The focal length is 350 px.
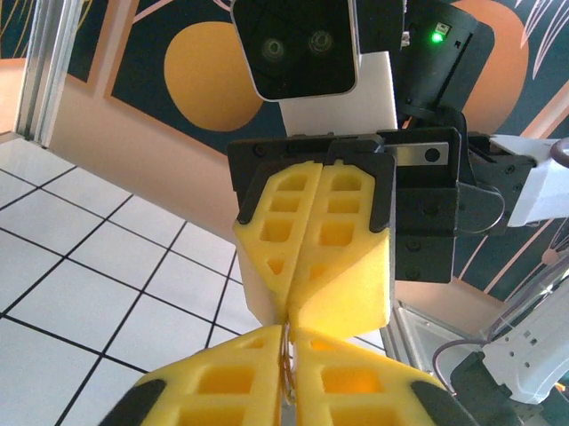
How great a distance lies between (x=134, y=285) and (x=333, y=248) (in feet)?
1.336

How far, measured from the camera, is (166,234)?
21.98 inches

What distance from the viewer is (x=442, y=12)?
182mm

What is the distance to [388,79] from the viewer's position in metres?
0.141

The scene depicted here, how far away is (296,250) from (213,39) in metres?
0.559

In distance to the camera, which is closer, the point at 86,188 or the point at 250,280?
the point at 250,280

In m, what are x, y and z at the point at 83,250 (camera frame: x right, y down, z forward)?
(-0.256, 0.046, 0.448)

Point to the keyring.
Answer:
(286,366)

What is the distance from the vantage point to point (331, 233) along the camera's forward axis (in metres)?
0.110

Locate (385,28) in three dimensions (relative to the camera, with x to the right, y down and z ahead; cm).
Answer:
(3.7, -6.8, 12.7)

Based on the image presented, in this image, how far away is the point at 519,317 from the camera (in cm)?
74.5

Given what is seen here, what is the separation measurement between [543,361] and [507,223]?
0.247 m

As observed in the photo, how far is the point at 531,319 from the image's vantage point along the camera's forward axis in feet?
1.339

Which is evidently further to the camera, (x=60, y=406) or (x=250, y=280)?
(x=60, y=406)

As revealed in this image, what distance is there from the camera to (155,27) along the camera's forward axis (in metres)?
0.561

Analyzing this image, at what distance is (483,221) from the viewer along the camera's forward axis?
22.6 centimetres

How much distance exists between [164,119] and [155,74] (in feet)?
0.245

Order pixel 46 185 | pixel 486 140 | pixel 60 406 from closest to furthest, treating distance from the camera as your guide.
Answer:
pixel 486 140, pixel 60 406, pixel 46 185
